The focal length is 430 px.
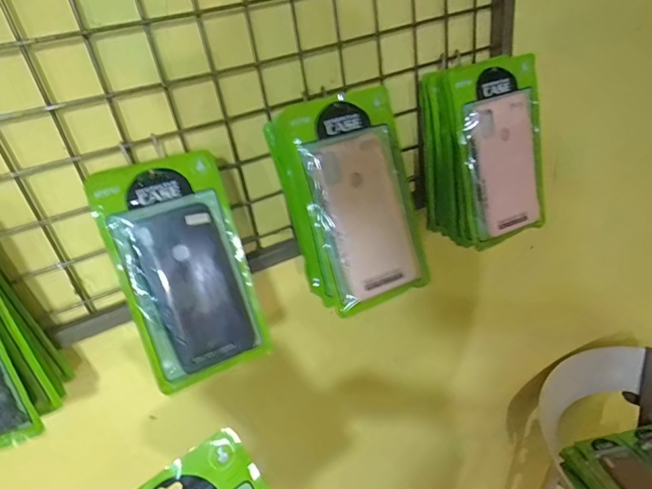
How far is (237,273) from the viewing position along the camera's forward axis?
1.400ft

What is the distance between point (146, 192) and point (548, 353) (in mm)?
1487

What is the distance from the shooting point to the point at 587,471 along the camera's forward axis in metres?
0.944

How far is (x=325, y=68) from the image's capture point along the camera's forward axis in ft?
1.608

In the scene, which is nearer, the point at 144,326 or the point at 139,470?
the point at 144,326

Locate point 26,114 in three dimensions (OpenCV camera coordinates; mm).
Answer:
(-266, -116, 382)

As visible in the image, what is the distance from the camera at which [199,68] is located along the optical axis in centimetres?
42.9

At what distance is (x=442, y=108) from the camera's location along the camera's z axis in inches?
19.48

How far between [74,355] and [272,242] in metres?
0.261

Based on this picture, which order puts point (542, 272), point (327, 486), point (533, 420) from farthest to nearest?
point (542, 272) → point (533, 420) → point (327, 486)

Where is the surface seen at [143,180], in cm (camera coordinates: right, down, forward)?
(-16.6, -5.8, 39.1)

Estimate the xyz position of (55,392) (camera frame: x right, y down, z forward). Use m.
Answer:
(-0.268, 0.147, 0.425)

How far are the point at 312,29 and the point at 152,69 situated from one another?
173mm

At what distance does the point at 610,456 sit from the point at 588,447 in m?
0.045

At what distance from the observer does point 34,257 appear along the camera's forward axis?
0.435 meters

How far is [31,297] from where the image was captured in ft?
1.481

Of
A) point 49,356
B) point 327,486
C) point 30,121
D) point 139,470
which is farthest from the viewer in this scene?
point 327,486

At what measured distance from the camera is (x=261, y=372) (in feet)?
2.169

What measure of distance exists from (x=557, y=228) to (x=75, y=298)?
1.034 metres

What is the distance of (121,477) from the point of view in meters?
0.604

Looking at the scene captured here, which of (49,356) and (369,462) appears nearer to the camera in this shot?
(49,356)

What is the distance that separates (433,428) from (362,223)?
69.5cm

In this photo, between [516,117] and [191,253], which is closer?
[191,253]
